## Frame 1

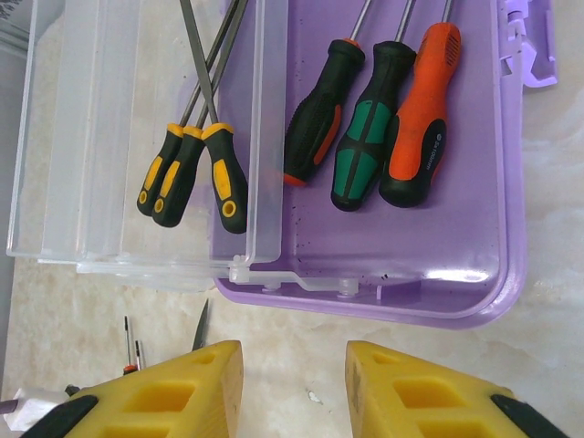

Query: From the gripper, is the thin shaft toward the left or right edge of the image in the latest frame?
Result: Left.
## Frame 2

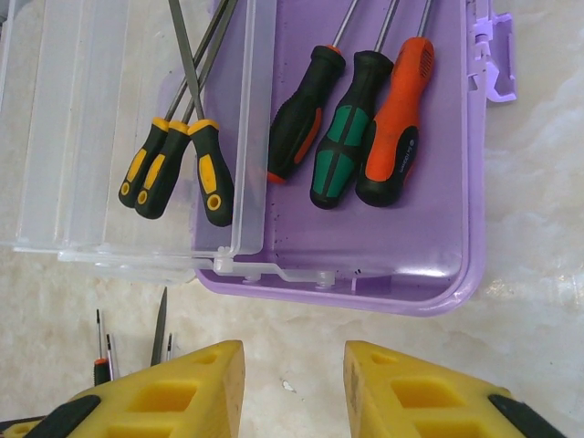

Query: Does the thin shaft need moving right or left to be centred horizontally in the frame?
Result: Left.
